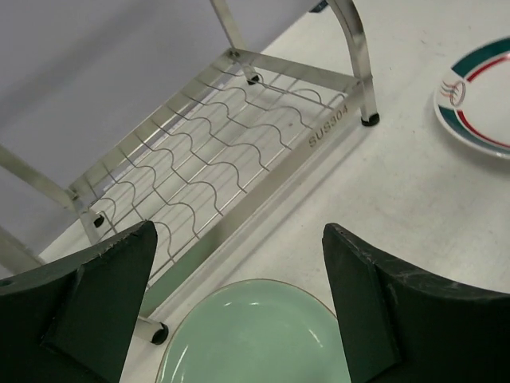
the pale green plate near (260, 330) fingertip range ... 20 cm
